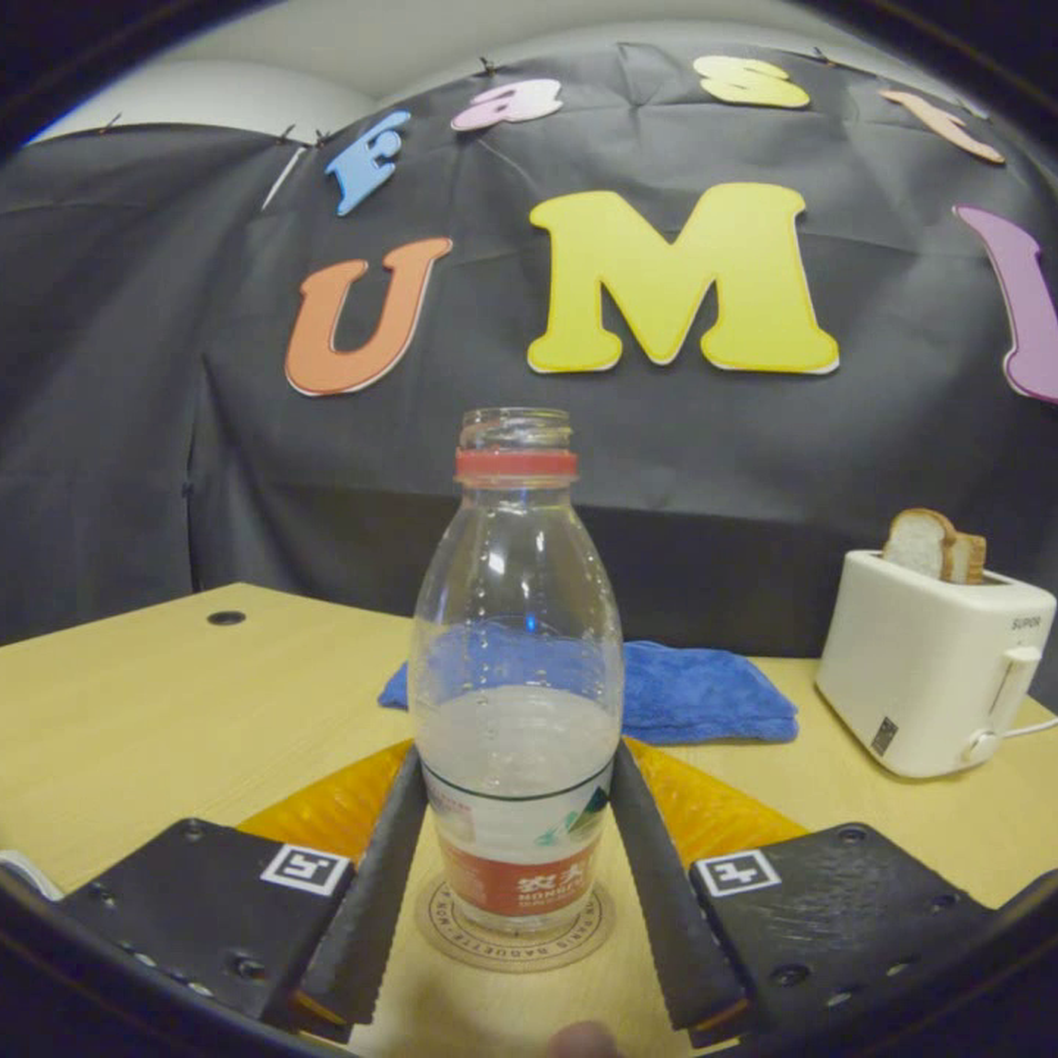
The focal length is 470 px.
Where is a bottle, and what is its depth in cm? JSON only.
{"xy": [513, 666], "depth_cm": 10.5}
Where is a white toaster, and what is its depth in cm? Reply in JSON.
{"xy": [885, 681], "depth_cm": 28.3}
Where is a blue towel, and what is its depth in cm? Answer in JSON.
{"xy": [703, 695], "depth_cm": 38.4}
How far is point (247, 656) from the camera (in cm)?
46.8
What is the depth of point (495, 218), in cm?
56.7
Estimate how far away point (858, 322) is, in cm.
37.3
